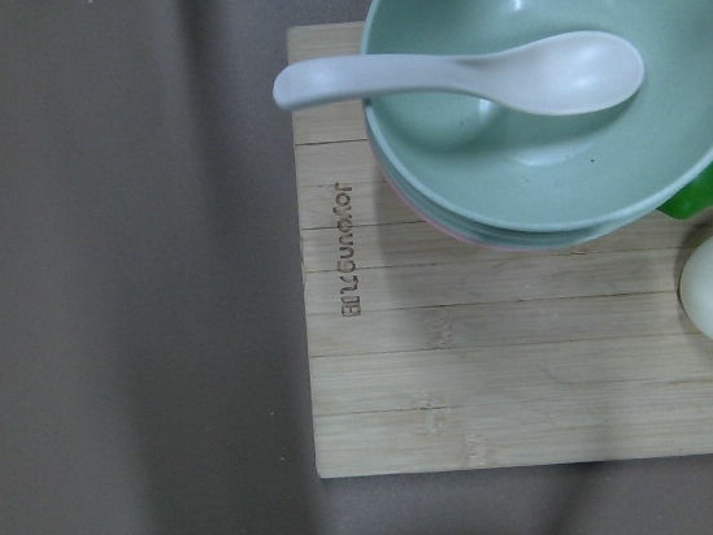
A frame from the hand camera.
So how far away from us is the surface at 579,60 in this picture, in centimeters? 24.6 cm from the camera.
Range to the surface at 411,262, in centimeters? 31.4 cm or so.
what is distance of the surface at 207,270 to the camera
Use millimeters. Around 328 mm.
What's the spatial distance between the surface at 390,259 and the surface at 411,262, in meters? Best guess: 0.011 m.
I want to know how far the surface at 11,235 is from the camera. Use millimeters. It's roughly 331 mm from the lens.
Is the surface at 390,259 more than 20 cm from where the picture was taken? Yes.
